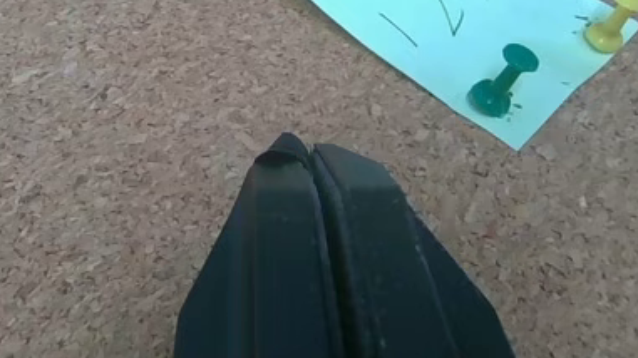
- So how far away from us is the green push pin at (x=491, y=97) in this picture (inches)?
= 4.9
